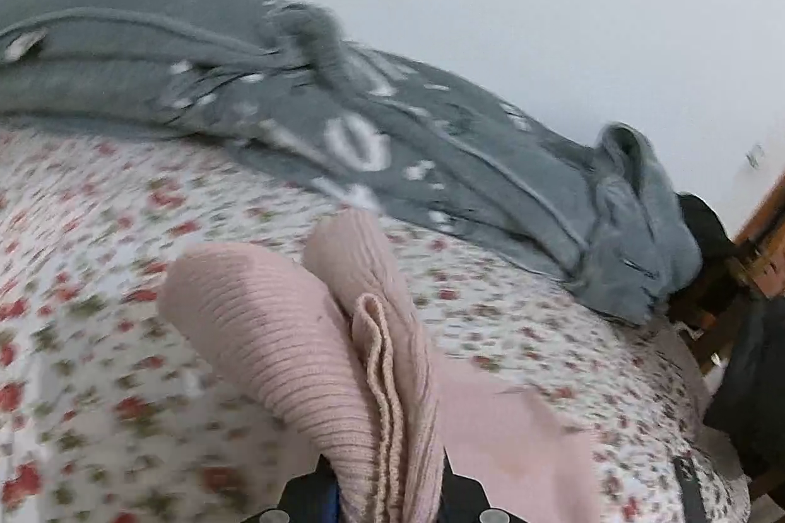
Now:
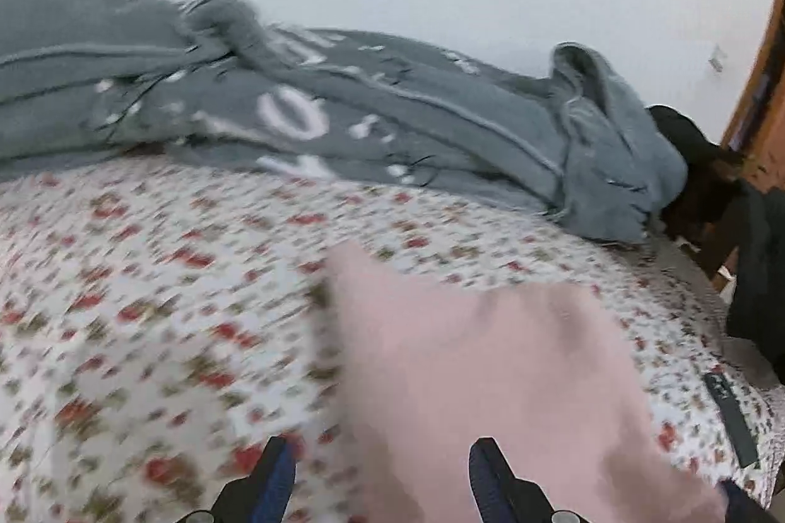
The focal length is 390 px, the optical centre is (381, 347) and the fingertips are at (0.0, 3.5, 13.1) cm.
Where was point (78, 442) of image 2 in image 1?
[136, 439]
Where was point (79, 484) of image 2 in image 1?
[134, 479]
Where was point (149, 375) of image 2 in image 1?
[208, 386]
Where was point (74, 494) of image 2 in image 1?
[129, 488]
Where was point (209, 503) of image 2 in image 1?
[270, 505]
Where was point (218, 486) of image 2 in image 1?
[270, 495]
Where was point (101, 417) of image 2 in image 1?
[160, 419]
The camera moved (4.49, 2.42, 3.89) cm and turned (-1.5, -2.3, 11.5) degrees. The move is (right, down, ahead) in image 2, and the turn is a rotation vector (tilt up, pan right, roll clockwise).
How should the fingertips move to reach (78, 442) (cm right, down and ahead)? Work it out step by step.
Match in image 1: (136, 439)
Lens distortion: too large to triangulate
Estimated depth ≈ 16.7 cm
Right of the camera ≈ -17.3 cm
Down from the camera ≈ 5.4 cm
Offset = (right, down, depth) − fingertips = (-17.3, 5.4, 16.7) − (0.0, 3.5, 13.1) = (-17.3, 1.9, 3.6) cm
Between the fingers? no
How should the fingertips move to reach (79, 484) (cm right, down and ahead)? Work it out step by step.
Match in image 1: (134, 479)
Lens distortion: too large to triangulate
Estimated depth ≈ 15.3 cm
Right of the camera ≈ -16.3 cm
Down from the camera ≈ 7.4 cm
Offset = (right, down, depth) − fingertips = (-16.3, 7.4, 15.3) − (0.0, 3.5, 13.1) = (-16.3, 3.9, 2.2) cm
Between the fingers? no
